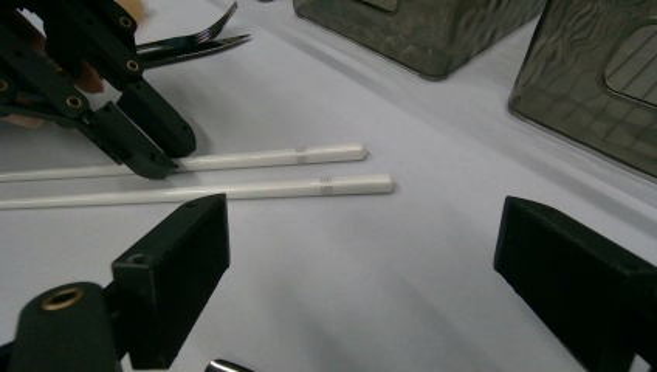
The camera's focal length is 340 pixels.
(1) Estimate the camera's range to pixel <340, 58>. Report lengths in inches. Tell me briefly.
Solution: In this image, the depth of pixel <340, 58> is roughly 9.2 inches.
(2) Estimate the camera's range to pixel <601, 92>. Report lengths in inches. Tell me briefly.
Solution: In this image, the depth of pixel <601, 92> is roughly 5.9 inches.
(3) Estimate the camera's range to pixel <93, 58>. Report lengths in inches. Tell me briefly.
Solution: In this image, the depth of pixel <93, 58> is roughly 6.4 inches.
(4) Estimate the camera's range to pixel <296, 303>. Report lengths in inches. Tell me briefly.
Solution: In this image, the depth of pixel <296, 303> is roughly 5.1 inches.
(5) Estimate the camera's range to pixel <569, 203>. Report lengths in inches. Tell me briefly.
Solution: In this image, the depth of pixel <569, 203> is roughly 5.8 inches.
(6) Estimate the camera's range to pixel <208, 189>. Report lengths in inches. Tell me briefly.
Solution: In this image, the depth of pixel <208, 189> is roughly 6.6 inches.
